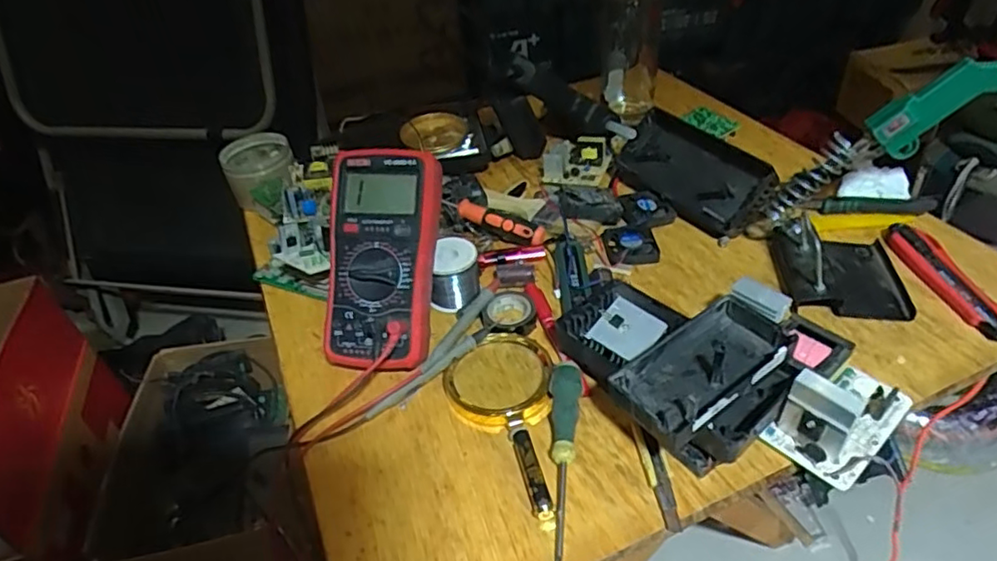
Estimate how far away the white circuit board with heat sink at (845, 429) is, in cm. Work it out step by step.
Opposite edges: (866, 373), (804, 469)
Actual size ~ 8.2 cm
Apparent size = sqrt((866 - 804)**2 + (469 - 373)**2) = 114 px
Focal length ~ 620 px
Depth = focal length * actual size / apparent size = 620 * 8.2 / 114 = 44.6 cm
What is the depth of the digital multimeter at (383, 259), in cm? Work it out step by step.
Opposite edges: (396, 148), (383, 370)
Actual size ~ 19.0 cm
Apparent size = sqrt((396 - 383)**2 + (370 - 148)**2) = 222 px
Depth = focal length * actual size / apparent size = 620 * 19.0 / 222 = 53.1 cm
